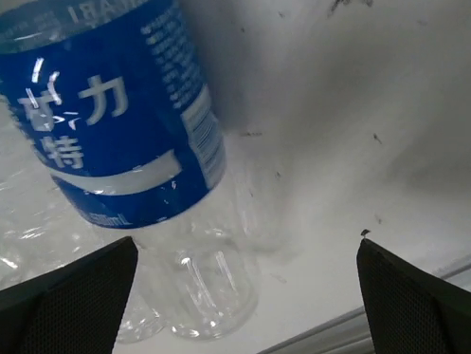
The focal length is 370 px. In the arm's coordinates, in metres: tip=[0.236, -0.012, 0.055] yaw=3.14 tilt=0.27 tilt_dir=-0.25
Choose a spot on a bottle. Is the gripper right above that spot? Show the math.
Bottle: pixel (85, 52)
Where the gripper would land: (275, 167)
Gap right in the picture ≈ -0.039 m
Gap up in the picture ≈ 0.077 m
Picture right, in the arm's axes = (cos(yaw), sin(yaw)) = (cos(3.14), sin(3.14)) = (-1.000, 0.002)
Picture up, in the arm's axes = (-sin(yaw), cos(yaw)) = (-0.002, -1.000)
Move = gap right · picture right + gap up · picture up = -0.039 · (-1.000, 0.002) + 0.077 · (-0.002, -1.000) = (0.039, -0.077) m
New position = tip + move = (0.236, -0.012) + (0.039, -0.077) = (0.275, -0.089) m
Length of the move = √(0.039² + (-0.077)²) = 0.086 m
Lined up (within 0.02 m)? 0.086 ≥ 0.02, so no
